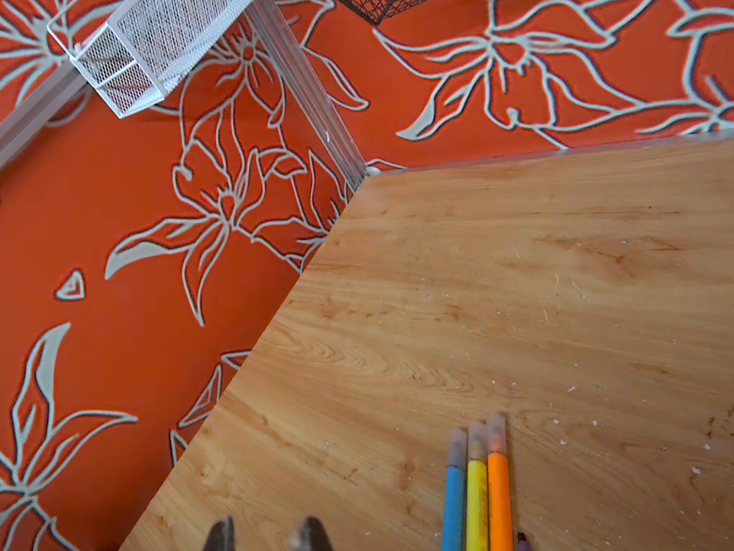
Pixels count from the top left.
Q1. Give me the range from the camera to point (98, 241). No need to be exact. Say it as you would aloud.
A1. Fifty-four centimetres.

Q2. Need depth of point (129, 393) from the camera. No need to be exact. Say it as you would aloud.
A2. Fifty-eight centimetres.

Q3. How far apart, point to point, are point (138, 65) and point (305, 404)? No need to be exact. Say it as you would aloud.
A3. Forty-one centimetres.

Q4. closer one? point (305, 404) / point (138, 65)
A4. Point (138, 65).

Q5. How far off is point (327, 499) from whoever took this picture? No need to be exact. Say it as you would aloud.
A5. Forty-six centimetres.

Q6. Range to point (257, 485)? No need to be exact. Say it as you would aloud.
A6. Fifty-one centimetres.

Q7. Judge whether point (654, 323) lies more than 57 centimetres away from the camera. Return a boolean.
A7. False

Q8. Tell me the distance between point (129, 393) and point (257, 485). No need to be exact. Say it as you would aloud.
A8. Twenty-three centimetres.

